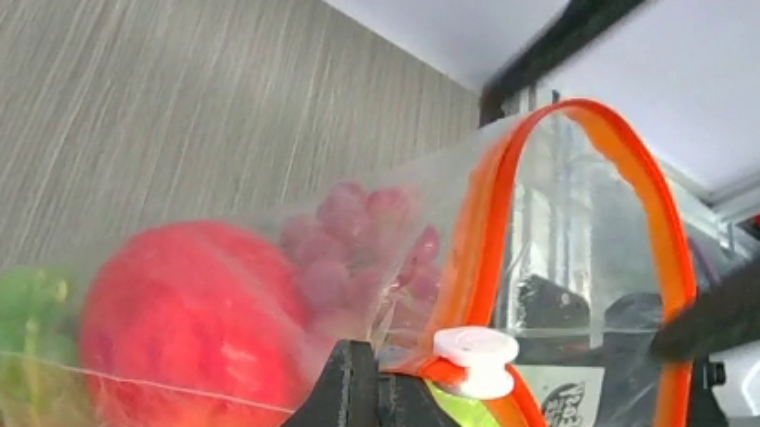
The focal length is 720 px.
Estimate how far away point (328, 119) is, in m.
0.516
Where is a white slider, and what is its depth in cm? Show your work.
Pixel: (474, 353)
Opposite edges: (433, 353), (505, 369)
Size in pixels = √((505 - 433)² + (369 - 353)²) = 74 px
True size ≈ 1.4 cm
Distance from the camera = focal length × true size / size in pixels = 720 × 1.4 / 74 = 13.6 cm
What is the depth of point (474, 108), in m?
0.617
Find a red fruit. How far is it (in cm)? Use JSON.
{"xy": [197, 336], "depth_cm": 22.0}
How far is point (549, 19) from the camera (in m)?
0.610
